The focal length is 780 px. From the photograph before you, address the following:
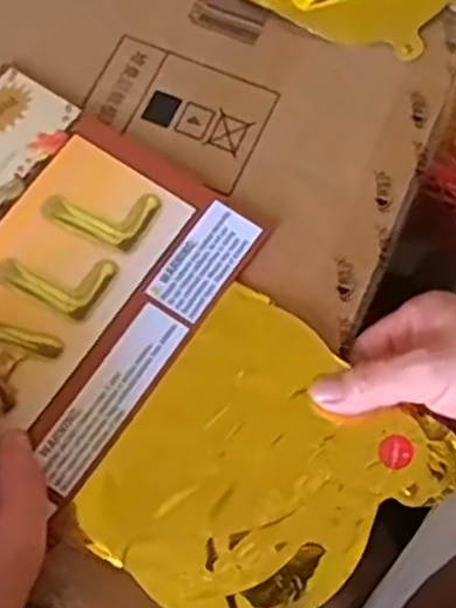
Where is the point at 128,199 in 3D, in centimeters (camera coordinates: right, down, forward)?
(-4.7, -5.0, 38.4)

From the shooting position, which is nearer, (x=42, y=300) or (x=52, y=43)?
(x=42, y=300)

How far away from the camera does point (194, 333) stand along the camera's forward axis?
0.363 meters

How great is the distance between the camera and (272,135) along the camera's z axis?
15.69 inches

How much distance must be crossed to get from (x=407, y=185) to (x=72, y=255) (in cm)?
16.7

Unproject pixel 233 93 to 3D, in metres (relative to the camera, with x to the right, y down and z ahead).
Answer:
(0.004, -0.109, 0.409)

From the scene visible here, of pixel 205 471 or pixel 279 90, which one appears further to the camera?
pixel 279 90

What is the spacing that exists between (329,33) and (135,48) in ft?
0.338

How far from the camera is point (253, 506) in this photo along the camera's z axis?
338 mm

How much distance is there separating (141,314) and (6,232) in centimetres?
7.8

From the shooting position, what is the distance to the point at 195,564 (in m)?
0.330

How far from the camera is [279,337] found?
1.173 ft

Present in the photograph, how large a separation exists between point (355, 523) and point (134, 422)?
0.107 meters

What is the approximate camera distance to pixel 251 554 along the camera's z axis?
330 mm

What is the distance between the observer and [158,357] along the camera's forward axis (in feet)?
1.184

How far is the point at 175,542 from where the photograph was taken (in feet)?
1.095

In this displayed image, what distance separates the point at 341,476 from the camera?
0.334 m

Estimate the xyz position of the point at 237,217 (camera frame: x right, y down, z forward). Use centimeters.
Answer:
(0.6, -4.2, 37.9)

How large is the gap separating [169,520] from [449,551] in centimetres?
22.3

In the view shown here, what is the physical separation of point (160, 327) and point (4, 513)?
0.103 m
